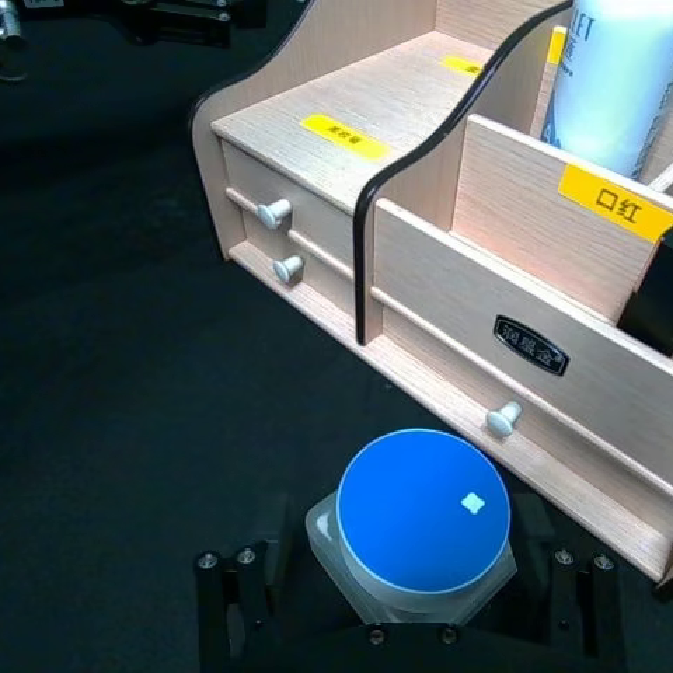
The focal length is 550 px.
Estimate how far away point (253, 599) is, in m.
0.13
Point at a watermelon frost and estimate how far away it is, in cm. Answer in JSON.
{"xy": [425, 508], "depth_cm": 16.9}
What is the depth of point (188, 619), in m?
0.20
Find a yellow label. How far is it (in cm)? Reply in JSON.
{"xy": [617, 201], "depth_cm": 20.4}
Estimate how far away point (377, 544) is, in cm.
16.2
